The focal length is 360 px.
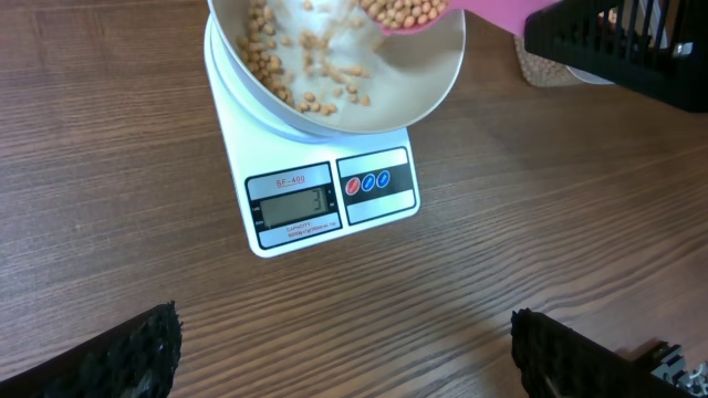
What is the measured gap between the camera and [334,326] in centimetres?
29.8

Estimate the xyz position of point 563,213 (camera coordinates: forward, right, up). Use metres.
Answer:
(0.411, 0.239, -0.016)

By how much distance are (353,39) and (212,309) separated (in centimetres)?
22.8

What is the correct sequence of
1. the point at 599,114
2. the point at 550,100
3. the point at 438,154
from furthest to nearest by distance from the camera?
the point at 599,114
the point at 550,100
the point at 438,154

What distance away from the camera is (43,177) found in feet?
0.77

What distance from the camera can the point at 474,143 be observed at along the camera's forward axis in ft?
1.22

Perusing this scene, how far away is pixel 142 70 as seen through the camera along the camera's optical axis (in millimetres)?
262

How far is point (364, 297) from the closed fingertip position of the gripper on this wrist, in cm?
22.1

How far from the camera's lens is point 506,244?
0.37 metres

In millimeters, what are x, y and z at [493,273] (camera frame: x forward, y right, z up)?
(365, 141, -75)

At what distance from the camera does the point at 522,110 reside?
40.2 cm

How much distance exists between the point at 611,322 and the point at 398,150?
34.6cm

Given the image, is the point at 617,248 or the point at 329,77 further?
the point at 617,248

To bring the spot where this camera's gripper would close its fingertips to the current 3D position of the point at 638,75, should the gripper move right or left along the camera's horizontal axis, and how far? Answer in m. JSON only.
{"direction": "right", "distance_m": 0.123}

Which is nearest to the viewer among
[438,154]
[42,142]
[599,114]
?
[42,142]

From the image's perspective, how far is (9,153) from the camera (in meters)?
0.23

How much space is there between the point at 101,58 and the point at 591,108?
515 mm

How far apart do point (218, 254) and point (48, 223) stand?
0.11 metres

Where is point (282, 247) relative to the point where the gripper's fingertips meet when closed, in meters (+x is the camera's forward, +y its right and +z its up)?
(0.179, -0.055, -0.002)

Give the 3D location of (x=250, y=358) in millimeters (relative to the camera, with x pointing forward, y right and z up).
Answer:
(271, -80, -121)

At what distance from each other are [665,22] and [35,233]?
0.36 meters

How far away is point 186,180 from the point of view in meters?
0.27

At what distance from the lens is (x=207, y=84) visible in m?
0.28

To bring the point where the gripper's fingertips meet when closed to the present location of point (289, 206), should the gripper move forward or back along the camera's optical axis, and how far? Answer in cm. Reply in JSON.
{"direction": "forward", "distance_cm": 18.0}

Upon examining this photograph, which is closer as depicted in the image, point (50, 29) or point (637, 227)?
point (50, 29)

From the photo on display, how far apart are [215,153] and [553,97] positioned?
1.256 feet

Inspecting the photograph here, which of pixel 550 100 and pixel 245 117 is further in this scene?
pixel 550 100
